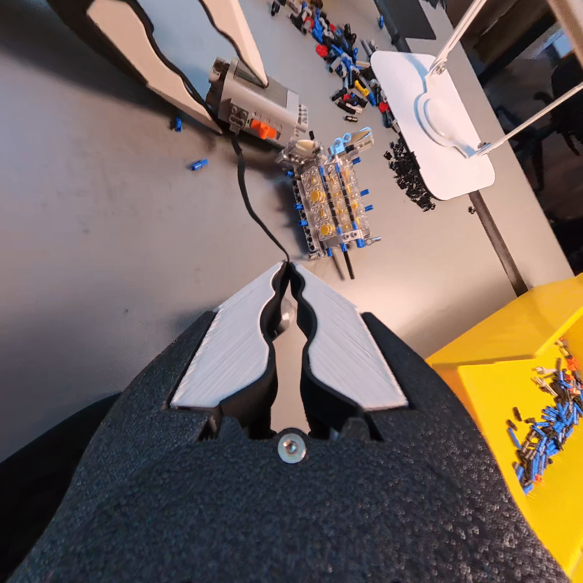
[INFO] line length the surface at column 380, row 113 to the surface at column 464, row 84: 22.5 cm
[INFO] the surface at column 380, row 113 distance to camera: 32.0 cm
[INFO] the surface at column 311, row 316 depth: 9.8 cm
